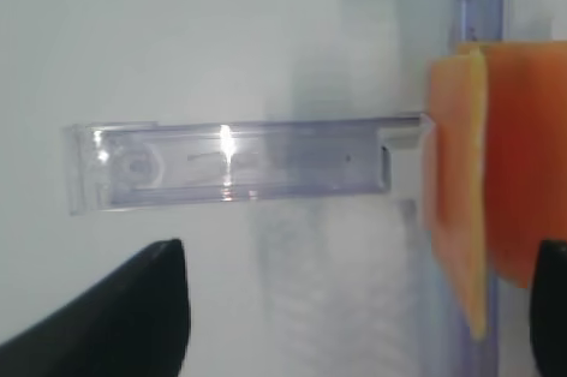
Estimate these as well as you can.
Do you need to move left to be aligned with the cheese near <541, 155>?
No.

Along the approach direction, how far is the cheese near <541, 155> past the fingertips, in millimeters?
Close to 73 millimeters.

